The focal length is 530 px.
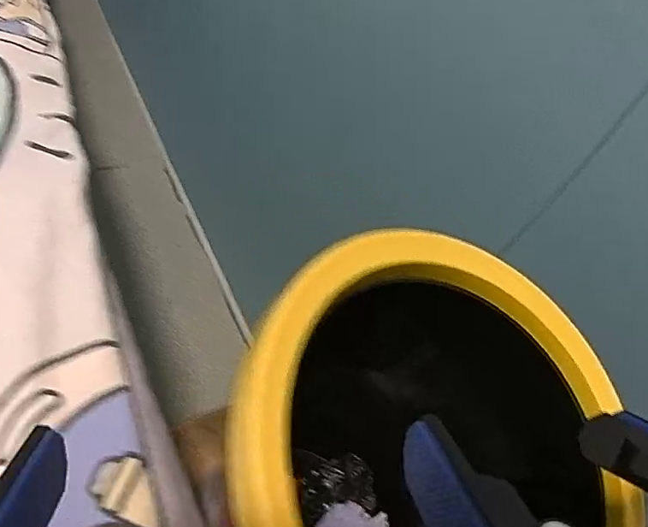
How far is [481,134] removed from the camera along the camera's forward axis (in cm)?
47.4

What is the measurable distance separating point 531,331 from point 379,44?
0.37 metres

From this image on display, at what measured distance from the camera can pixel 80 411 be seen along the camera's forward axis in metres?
0.23

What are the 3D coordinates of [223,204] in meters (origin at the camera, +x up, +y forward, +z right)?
(0.100, 0.877, -0.168)

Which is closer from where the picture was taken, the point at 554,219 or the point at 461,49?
the point at 554,219

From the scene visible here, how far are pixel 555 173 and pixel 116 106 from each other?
97.9cm

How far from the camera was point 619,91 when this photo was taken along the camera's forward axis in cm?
35.8

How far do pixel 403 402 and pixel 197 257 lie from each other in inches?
24.31

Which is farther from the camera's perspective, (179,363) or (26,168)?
(179,363)

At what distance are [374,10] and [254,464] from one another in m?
0.52

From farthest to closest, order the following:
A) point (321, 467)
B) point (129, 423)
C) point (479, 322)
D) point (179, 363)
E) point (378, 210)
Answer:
point (179, 363) → point (378, 210) → point (321, 467) → point (479, 322) → point (129, 423)

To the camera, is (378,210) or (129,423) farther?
(378,210)

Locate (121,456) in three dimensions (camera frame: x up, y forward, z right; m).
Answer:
(-0.091, 0.222, -0.093)

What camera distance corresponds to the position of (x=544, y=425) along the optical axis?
0.34 metres

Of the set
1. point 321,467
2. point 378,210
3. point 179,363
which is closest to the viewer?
point 321,467

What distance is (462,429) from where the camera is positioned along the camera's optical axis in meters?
0.39

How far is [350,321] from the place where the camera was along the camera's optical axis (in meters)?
0.31

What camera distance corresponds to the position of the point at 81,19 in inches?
49.53

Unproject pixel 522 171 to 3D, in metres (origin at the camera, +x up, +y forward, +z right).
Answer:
(0.082, 0.444, 0.180)

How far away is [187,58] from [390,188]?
56.4 centimetres

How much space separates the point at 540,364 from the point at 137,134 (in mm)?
963

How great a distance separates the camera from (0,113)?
12.43 inches

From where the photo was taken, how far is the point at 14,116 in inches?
12.69
